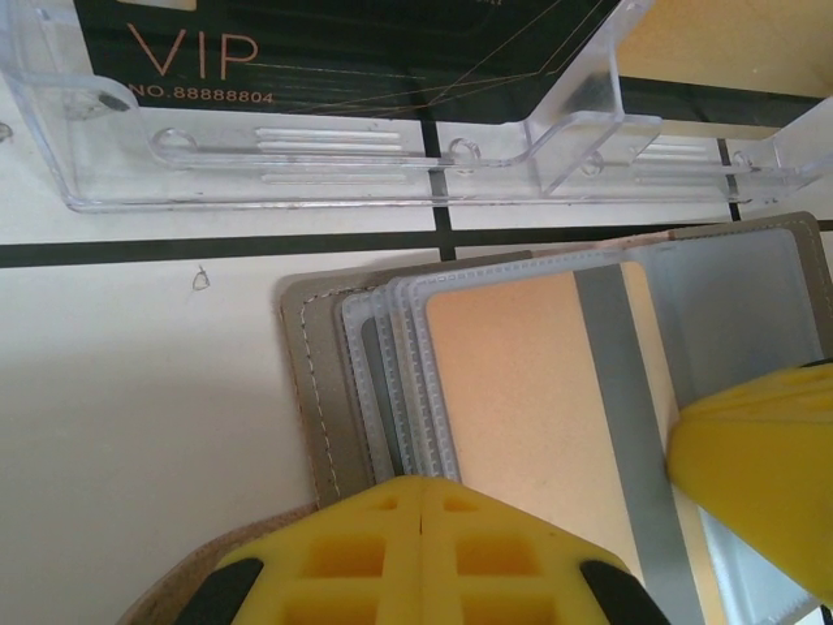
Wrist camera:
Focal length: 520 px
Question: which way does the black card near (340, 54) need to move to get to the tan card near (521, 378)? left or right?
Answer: right

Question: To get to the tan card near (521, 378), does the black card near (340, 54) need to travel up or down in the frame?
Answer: down

